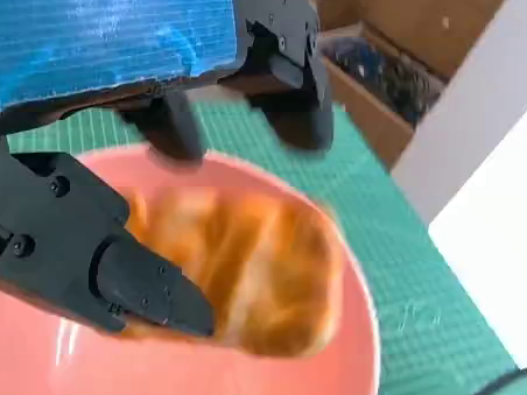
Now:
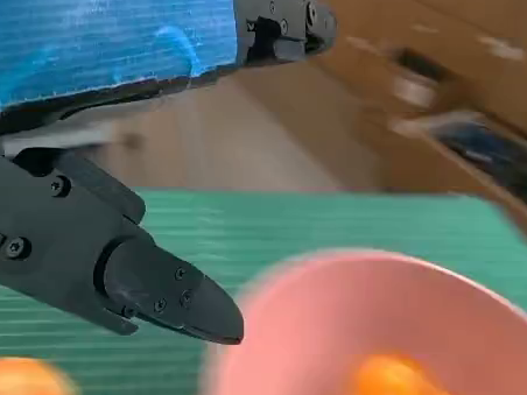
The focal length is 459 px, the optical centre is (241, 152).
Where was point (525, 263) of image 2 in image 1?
[362, 162]
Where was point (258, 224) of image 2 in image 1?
[101, 131]
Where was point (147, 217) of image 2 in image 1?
out of view
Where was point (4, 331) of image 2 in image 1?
out of view
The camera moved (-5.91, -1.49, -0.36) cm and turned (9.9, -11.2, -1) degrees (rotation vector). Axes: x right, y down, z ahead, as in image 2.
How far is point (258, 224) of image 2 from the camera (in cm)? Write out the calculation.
Same point in image 1: (101, 131)
Lens distortion: small
Without the rotation = (101, 131) rotated by (-9.9, 11.2, 1) degrees = (194, 209)
Disparity in x = 194 - 258 = -64 px
Pixels from centre = 194 - 241 = -47 px
Depth = (focal length × move right - pixels from centre × move ahead) / disparity = (459 × (-5.91) - (-47) × (-0.36)) / (-64) = (-2712.69 - 16.92) / (-64) = -2729.61 / (-64) = 42.7 cm
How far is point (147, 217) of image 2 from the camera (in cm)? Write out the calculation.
Same point in image 1: out of view, so can't triangulate
Depth by eye ≈ 41.0 cm
